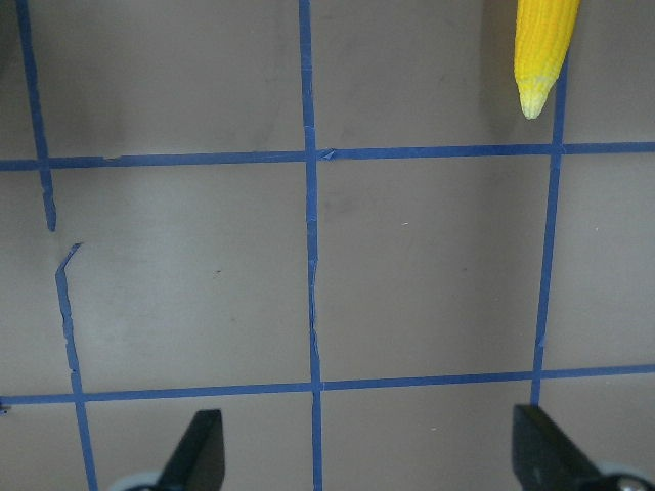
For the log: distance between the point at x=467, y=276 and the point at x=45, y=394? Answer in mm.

449 mm

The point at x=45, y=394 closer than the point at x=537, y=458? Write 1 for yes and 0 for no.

0

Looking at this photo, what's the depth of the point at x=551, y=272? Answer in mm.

487 mm

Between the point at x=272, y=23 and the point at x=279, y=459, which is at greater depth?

the point at x=279, y=459

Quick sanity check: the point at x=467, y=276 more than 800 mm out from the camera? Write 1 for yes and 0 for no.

0

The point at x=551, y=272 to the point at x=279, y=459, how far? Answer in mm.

351 mm

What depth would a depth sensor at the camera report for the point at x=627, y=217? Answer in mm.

477 mm

